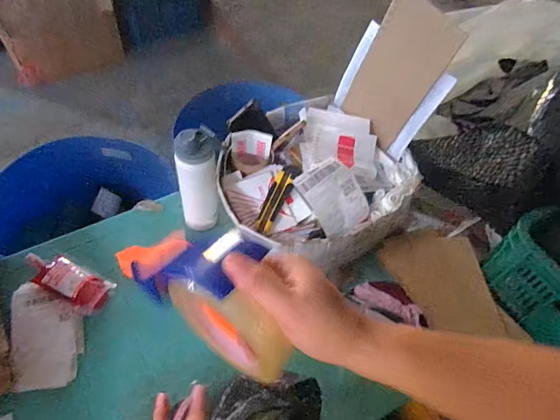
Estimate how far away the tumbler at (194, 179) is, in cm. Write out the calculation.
Edges: (198, 128), (198, 231)
Actual span parallel to the image plane ~ 20.2 cm
Apparent span = 231 - 128 = 103 px
Focal length ~ 380 px
Distance = focal length * actual span / apparent span = 380 * 20.2 / 103 = 74.5 cm
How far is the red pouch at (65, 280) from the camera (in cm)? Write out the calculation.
Edges: (26, 257), (106, 301)
Actual span parallel to the image plane ~ 17.6 cm
Apparent span = sqrt((106 - 26)**2 + (301 - 257)**2) = 91 px
Distance = focal length * actual span / apparent span = 380 * 17.6 / 91 = 73.5 cm
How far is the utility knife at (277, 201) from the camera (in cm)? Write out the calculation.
Edges: (291, 167), (257, 232)
Actual span parallel to the image plane ~ 14.3 cm
Apparent span = sqrt((291 - 257)**2 + (232 - 167)**2) = 73 px
Distance = focal length * actual span / apparent span = 380 * 14.3 / 73 = 74.4 cm
